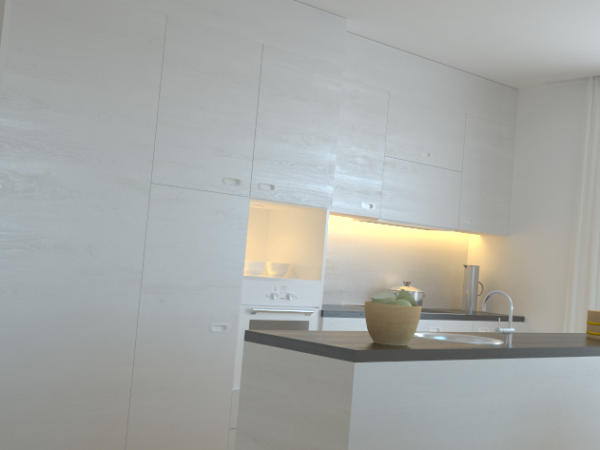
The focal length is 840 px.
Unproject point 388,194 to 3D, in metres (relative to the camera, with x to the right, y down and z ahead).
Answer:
(0.59, -0.20, 5.57)

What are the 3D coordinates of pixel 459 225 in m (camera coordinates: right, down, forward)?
(1.16, 0.00, 6.04)

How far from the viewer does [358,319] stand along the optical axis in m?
5.14

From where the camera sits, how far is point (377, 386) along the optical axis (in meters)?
2.74

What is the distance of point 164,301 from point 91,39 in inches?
51.8

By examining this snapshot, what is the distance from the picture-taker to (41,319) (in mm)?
3903

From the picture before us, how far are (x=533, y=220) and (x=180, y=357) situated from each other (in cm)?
310

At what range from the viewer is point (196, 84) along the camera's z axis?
173 inches

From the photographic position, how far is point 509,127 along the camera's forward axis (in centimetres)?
640

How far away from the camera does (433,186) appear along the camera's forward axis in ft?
19.2

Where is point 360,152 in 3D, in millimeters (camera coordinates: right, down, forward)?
(394, -467, 5411)

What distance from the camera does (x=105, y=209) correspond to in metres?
4.09

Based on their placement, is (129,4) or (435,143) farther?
(435,143)

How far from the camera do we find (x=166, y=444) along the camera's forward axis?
170 inches

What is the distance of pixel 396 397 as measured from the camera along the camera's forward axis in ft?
9.16

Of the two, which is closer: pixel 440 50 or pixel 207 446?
pixel 207 446

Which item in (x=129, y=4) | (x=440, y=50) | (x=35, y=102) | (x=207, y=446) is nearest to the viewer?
(x=35, y=102)

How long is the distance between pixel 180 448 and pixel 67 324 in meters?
0.91

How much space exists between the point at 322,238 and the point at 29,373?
6.05 ft

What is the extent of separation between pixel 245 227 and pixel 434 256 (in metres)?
2.28

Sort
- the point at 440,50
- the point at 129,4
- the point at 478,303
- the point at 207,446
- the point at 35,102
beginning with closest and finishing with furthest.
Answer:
1. the point at 35,102
2. the point at 129,4
3. the point at 207,446
4. the point at 440,50
5. the point at 478,303

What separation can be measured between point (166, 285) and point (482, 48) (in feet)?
8.57

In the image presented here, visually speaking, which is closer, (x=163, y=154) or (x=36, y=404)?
(x=36, y=404)
